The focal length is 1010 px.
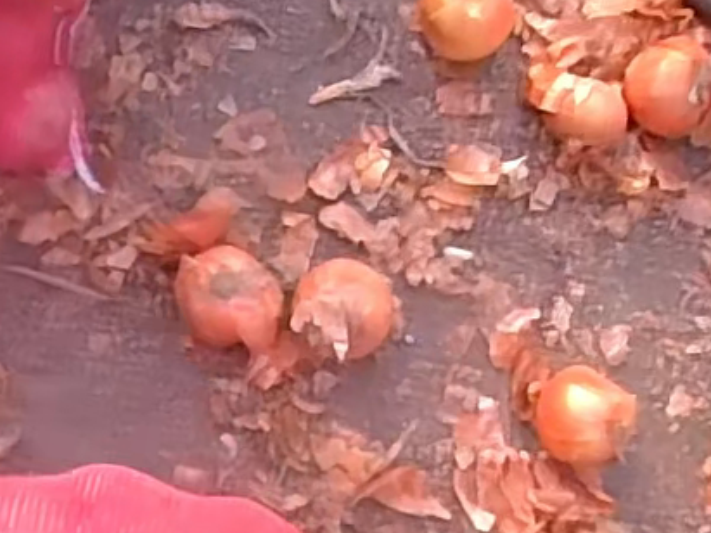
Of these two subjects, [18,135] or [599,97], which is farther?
[599,97]

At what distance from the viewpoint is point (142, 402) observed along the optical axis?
86.5 centimetres

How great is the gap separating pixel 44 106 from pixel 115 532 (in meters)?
0.331

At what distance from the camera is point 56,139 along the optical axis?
740 mm

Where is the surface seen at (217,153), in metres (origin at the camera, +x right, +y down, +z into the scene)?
(-0.124, -0.102, 0.898)

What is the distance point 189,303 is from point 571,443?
13.50 inches

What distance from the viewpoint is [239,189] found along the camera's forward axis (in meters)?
0.889

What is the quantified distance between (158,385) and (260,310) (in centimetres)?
11.9

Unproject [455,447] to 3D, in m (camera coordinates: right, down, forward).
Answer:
(0.088, 0.159, 0.902)

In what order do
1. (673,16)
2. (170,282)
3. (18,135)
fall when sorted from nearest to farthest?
(18,135) < (170,282) < (673,16)

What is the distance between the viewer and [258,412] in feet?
2.878

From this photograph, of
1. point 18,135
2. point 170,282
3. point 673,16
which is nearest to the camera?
point 18,135

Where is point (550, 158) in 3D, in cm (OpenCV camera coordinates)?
(18.2, -10.1, 94.4)

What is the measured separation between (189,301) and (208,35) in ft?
0.814

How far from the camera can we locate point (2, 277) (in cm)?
86.2

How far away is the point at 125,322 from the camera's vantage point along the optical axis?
862 mm

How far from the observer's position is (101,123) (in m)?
0.882

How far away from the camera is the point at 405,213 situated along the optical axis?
0.911 m

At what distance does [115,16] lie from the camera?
0.893 metres

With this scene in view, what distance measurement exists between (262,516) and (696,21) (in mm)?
632

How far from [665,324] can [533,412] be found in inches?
5.97

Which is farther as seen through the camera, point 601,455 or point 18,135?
point 601,455
